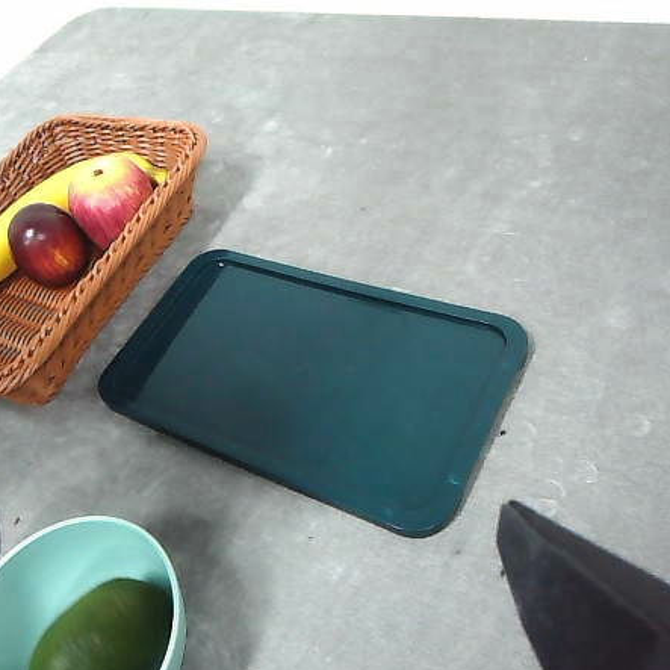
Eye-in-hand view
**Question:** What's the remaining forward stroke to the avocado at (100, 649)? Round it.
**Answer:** About 6 inches

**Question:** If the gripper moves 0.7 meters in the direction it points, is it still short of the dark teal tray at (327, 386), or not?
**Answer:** No

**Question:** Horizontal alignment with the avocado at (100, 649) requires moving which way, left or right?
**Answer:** Left

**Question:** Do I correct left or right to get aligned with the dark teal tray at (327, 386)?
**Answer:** Right

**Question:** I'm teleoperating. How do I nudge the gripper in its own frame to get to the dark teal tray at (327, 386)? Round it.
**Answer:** 2 inches to the right / 4 inches down / 12 inches forward

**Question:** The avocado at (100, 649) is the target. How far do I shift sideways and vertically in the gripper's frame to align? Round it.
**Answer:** 3 inches to the left / 7 inches down

